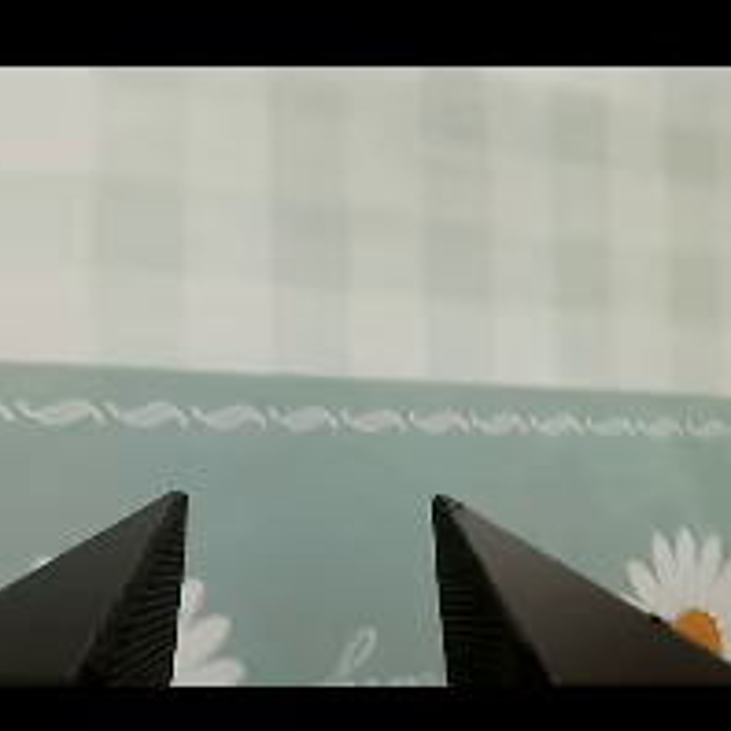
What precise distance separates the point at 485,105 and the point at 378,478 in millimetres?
201

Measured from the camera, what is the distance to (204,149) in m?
0.39

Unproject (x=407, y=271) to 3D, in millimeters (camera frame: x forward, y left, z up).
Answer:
(430, -20, 45)

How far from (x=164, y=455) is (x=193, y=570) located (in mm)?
49

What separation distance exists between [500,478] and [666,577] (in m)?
0.12

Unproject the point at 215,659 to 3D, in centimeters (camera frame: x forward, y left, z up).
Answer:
(36.4, 6.2, -12.2)

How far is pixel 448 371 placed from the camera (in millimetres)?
434

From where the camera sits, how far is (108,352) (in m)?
0.36

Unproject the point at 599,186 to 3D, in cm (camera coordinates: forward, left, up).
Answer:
(49.3, -12.8, 9.8)

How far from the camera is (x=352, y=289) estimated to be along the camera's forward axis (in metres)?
0.41

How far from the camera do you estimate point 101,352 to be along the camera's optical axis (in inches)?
14.07

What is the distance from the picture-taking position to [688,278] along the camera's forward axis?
1.691 ft

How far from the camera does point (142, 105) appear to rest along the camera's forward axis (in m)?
0.38

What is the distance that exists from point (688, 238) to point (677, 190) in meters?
0.03

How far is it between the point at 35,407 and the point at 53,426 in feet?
0.03

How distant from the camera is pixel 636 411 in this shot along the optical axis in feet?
1.59

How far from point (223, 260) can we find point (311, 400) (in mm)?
74

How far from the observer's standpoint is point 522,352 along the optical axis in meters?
0.46
